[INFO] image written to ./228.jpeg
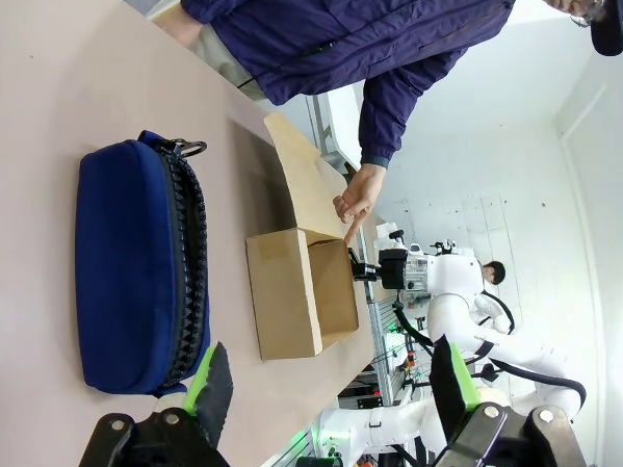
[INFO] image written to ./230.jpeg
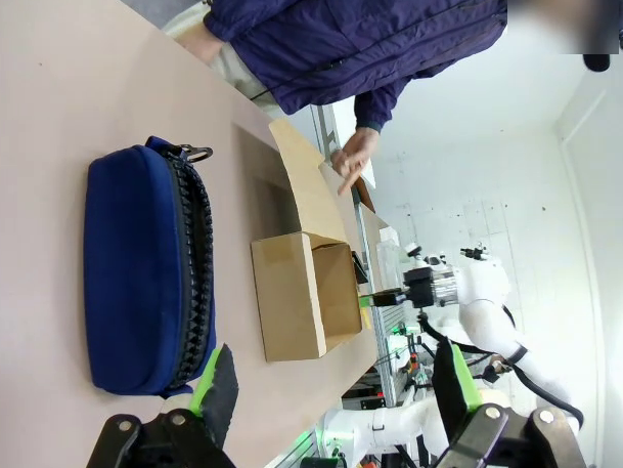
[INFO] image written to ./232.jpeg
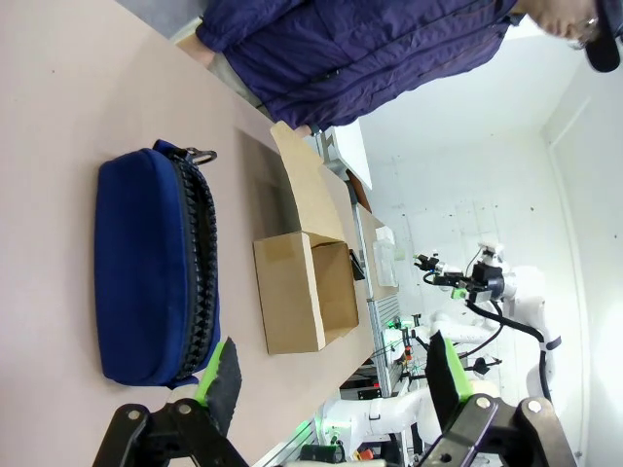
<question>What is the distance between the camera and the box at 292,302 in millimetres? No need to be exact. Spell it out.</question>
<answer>five hundred twenty-two millimetres</answer>
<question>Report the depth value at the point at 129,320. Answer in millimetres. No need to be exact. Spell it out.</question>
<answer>two hundred fifty-three millimetres</answer>
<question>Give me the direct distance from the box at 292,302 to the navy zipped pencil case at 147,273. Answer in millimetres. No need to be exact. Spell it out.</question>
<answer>two hundred ninety-two millimetres</answer>
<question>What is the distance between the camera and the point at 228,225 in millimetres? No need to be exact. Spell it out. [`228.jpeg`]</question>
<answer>five hundred twenty-five millimetres</answer>
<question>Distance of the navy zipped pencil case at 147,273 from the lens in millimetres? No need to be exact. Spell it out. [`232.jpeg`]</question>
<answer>two hundred fifty-eight millimetres</answer>
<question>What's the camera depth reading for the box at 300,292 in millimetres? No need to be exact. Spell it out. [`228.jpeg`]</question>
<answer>five hundred fifteen millimetres</answer>
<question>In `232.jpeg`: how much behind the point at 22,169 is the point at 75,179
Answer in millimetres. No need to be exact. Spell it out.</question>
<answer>fifty-five millimetres</answer>
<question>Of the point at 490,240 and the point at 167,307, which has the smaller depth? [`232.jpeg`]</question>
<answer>the point at 167,307</answer>
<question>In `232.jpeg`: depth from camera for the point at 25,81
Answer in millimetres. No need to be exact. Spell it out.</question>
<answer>two hundred fifteen millimetres</answer>
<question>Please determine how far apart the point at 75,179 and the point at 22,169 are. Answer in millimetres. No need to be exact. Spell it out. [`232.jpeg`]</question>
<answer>fifty-eight millimetres</answer>
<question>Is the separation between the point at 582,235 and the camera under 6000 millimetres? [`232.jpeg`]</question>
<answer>yes</answer>
